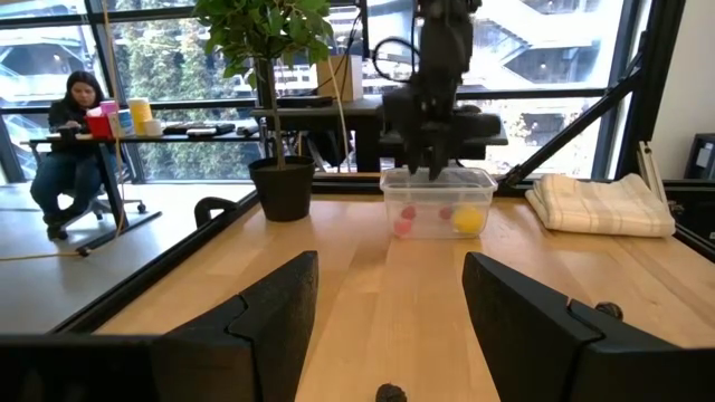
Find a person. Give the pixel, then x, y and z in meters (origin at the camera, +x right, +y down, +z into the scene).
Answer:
[74,173], at (-1.727, -0.185, 2.156)

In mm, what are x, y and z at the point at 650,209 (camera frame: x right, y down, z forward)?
(441, 8, 544)

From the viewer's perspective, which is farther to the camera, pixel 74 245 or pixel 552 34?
pixel 552 34

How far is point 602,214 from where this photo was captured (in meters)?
0.536

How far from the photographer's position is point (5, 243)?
233.3cm

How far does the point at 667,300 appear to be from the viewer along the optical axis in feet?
1.266

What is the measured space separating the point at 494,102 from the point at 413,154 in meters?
2.475

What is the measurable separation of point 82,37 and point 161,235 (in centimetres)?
197.0

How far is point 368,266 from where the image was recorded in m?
0.484

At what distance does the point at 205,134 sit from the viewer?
194.9 cm

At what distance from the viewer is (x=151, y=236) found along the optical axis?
2372 millimetres

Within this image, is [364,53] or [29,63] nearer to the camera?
[364,53]

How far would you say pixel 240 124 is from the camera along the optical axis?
214.0 centimetres

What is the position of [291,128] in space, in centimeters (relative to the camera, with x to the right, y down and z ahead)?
(-21.8, -23.6, 113.1)

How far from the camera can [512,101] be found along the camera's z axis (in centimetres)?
267.0

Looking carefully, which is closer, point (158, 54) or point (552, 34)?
point (552, 34)

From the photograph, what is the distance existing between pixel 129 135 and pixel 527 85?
2.629 m

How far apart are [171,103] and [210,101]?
0.356 metres
